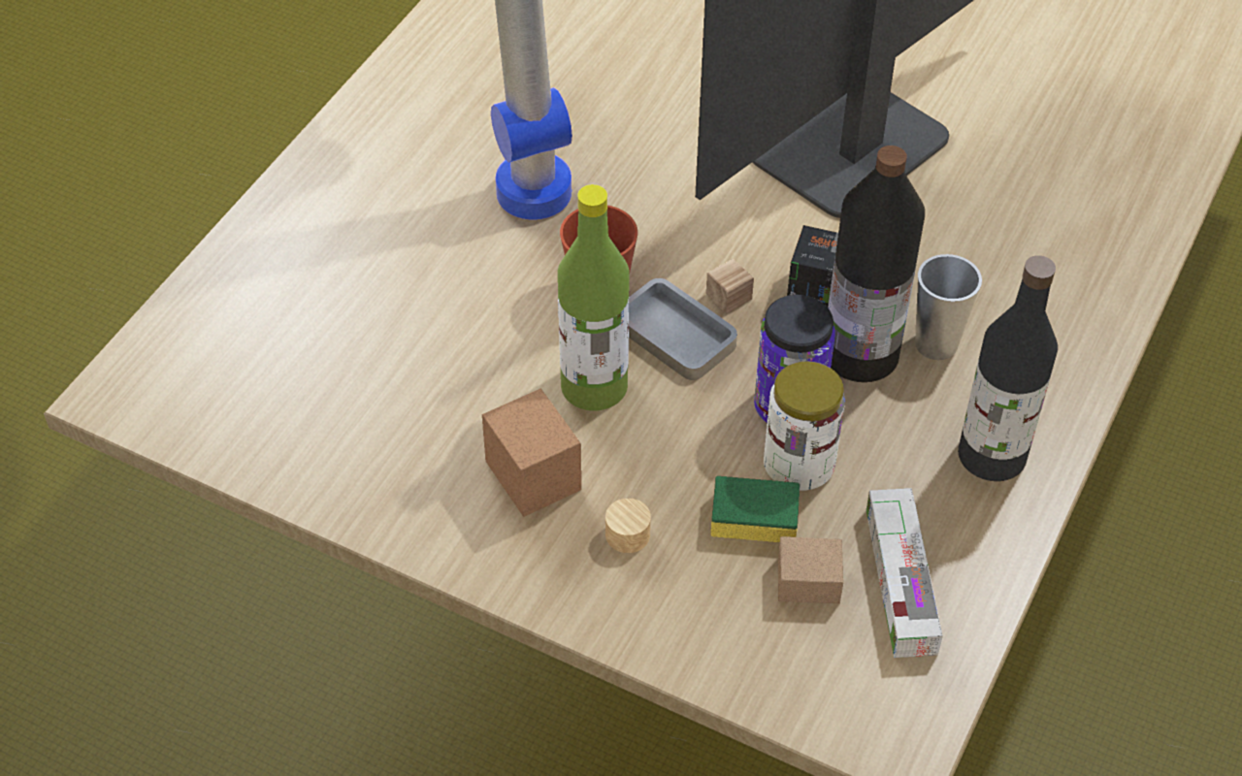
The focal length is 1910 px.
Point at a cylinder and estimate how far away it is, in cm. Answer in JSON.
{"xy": [628, 525], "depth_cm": 199.5}
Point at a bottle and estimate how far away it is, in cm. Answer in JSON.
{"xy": [1011, 380], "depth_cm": 194.6}
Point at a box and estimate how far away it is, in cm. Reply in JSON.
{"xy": [532, 452], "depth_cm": 199.2}
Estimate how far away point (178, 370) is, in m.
2.17
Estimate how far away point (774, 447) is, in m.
2.03
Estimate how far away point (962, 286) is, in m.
2.15
